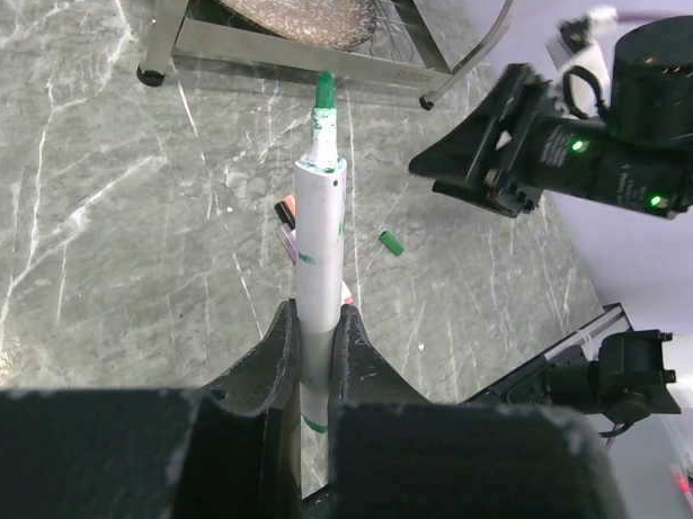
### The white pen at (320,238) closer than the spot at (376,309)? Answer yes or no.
yes

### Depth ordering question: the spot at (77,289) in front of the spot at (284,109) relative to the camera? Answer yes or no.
yes

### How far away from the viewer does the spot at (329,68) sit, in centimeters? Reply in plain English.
Looking through the camera, the spot at (329,68) is about 47.7 cm away.

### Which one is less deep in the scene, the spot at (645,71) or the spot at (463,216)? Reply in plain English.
Of the spot at (645,71) and the spot at (463,216), the lower depth value goes to the spot at (645,71).

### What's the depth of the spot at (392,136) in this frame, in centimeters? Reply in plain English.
Seen from the camera, the spot at (392,136) lies at a depth of 57.2 cm.

